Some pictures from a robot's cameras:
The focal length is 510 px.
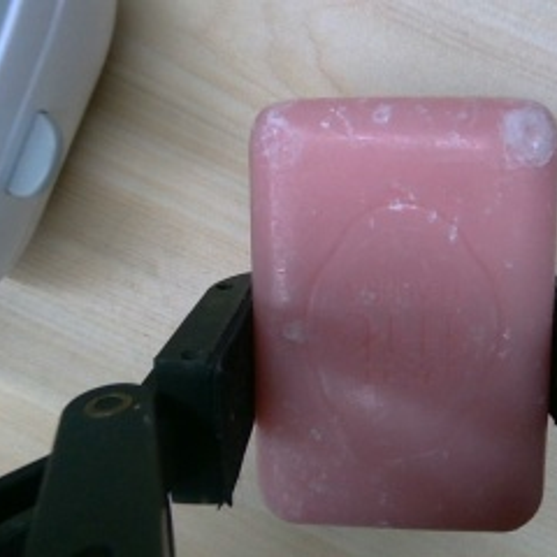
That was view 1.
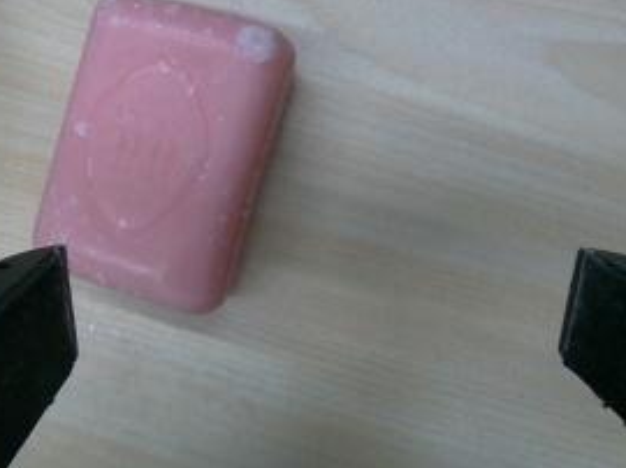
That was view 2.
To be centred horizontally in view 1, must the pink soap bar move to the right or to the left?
left

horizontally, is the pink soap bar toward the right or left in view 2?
left

